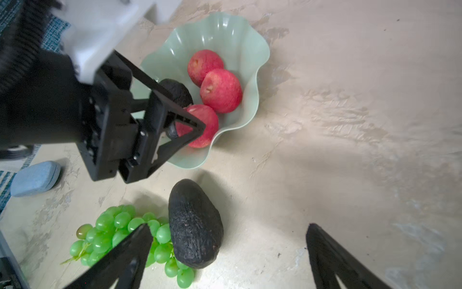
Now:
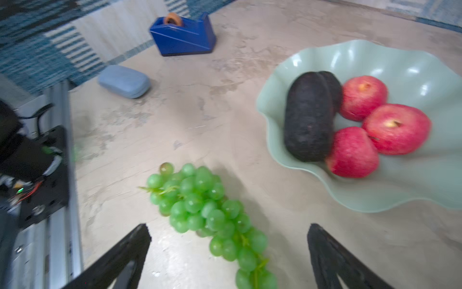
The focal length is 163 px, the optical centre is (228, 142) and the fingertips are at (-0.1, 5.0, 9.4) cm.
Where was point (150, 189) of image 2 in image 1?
[77, 256]
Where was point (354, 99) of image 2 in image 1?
[194, 75]
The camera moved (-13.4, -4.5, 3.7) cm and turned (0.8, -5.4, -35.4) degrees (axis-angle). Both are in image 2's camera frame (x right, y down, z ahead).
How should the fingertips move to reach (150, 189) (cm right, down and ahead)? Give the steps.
In image 1: (77, 256)
Lens distortion: small
Corrected for the turn = (77, 256) rotated by (-0.8, 5.4, 35.4) degrees = (68, 153)
Parallax in x = 68 − 150 = -82 px
Pixels from centre = 68 − 228 = -160 px
Depth = (focal length × move right − pixels from centre × move ahead) / parallax = (163 × (-13.4) − (-160) × 3.7) / (-82) = (-2184.2 − (-592)) / (-82) = -1592.2 / (-82) = 19.4 cm
Right of the camera ≈ -9.4 cm
Down from the camera ≈ 5.3 cm
Offset = (right, down, depth) − fingertips = (-9.4, 5.3, 19.4) − (-0.1, 5.0, 9.4) = (-9.3, 0.3, 10.0) cm
Between the fingers? no
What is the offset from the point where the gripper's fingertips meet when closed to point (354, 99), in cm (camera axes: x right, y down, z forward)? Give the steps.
In image 1: (194, 75)
Lens distortion: small
Corrected for the turn = (194, 75) rotated by (-0.8, 5.4, 35.4) degrees = (253, 75)
Parallax in x = 253 − 354 = -101 px
Pixels from centre = 253 − 228 = 25 px
Depth = (focal length × move right − pixels from centre × move ahead) / parallax = (163 × (-13.4) − 25 × 3.7) / (-101) = (-2184.2 − 92.5) / (-101) = -2276.7 / (-101) = 22.5 cm
Right of the camera ≈ 17.4 cm
Down from the camera ≈ -5.6 cm
Offset = (right, down, depth) − fingertips = (17.4, -5.6, 22.5) − (-0.1, 5.0, 9.4) = (17.5, -10.6, 13.1) cm
Between the fingers? no
